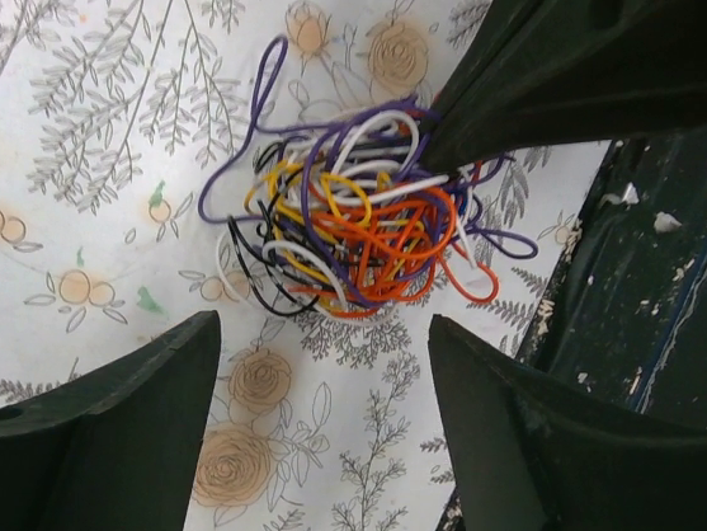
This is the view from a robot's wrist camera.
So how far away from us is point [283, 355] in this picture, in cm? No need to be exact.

Somewhere near 21 cm.

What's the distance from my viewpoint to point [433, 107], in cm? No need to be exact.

I'd say 15 cm.

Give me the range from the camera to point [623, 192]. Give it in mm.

It's roughly 257 mm from the lens.

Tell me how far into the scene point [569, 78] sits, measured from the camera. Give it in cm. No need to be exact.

13 cm, roughly.

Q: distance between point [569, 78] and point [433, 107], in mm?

My estimate is 41 mm.

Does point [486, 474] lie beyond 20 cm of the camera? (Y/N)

N

